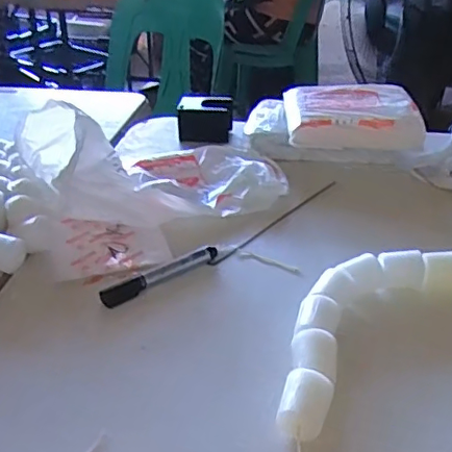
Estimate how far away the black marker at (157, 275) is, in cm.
61.0
